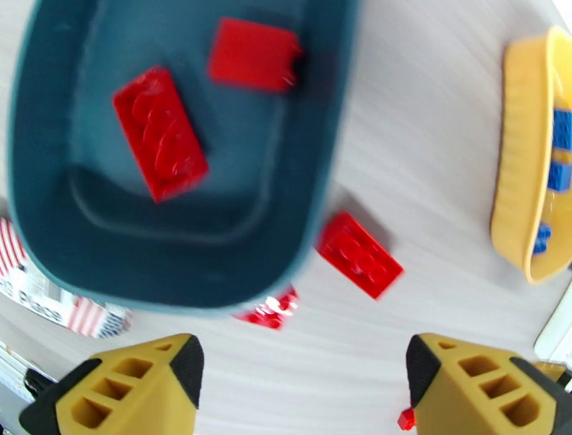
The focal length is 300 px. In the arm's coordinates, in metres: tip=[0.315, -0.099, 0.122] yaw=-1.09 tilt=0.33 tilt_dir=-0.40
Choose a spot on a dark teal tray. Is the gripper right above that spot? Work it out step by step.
Dark teal tray: pixel (225, 243)
Spot straight below the gripper: (270, 282)
Offset right in the picture ≈ -0.019 m
Offset up in the picture ≈ 0.001 m
Picture right, in the arm's axes = (cos(yaw), sin(yaw)) = (cos(-1.09), sin(-1.09)) = (0.462, -0.887)
Picture up, in the arm's axes = (-sin(yaw), cos(yaw)) = (0.887, 0.462)
Move = offset right · picture right + offset up · picture up = -0.019 · (0.462, -0.887) + 0.001 · (0.887, 0.462) = (-0.008, 0.017) m
Target = tip + move = (0.315, -0.099) + (-0.008, 0.017) = (0.307, -0.082) m
Distance to move = √((-0.008)² + 0.017²) = 0.019 m
Lined up (within 0.02 m)? 0.019 < 0.02, so yes
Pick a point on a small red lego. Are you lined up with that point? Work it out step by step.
Small red lego: pixel (346, 245)
Spot straight below the gripper: (270, 282)
Offset right in the picture ≈ 0.058 m
Offset up in the picture ≈ -0.002 m
Picture right, in the arm's axes = (cos(yaw), sin(yaw)) = (cos(-1.09), sin(-1.09)) = (0.462, -0.887)
Picture up, in the arm's axes = (-sin(yaw), cos(yaw)) = (0.887, 0.462)
Move = offset right · picture right + offset up · picture up = 0.058 · (0.462, -0.887) + (-0.002) · (0.887, 0.462) = (0.025, -0.052) m
Target = tip + move = (0.315, -0.099) + (0.025, -0.052) = (0.340, -0.151) m
Distance to move = √(0.025² + (-0.052)²) = 0.058 m
Lined up (within 0.02 m)? 0.058 ≥ 0.02, so no
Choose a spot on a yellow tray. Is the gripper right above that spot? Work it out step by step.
Yellow tray: pixel (515, 228)
Spot straight below the gripper: (270, 282)
Offset right in the picture ≈ 0.215 m
Offset up in the picture ≈ 0.002 m
Picture right, in the arm's axes = (cos(yaw), sin(yaw)) = (cos(-1.09), sin(-1.09)) = (0.462, -0.887)
Picture up, in the arm's axes = (-sin(yaw), cos(yaw)) = (0.887, 0.462)
Move = offset right · picture right + offset up · picture up = 0.215 · (0.462, -0.887) + 0.002 · (0.887, 0.462) = (0.101, -0.190) m
Target = tip + move = (0.315, -0.099) + (0.101, -0.190) = (0.416, -0.289) m
Distance to move = √(0.101² + (-0.190)²) = 0.215 m
Lined up (within 0.02 m)? 0.215 ≥ 0.02, so no
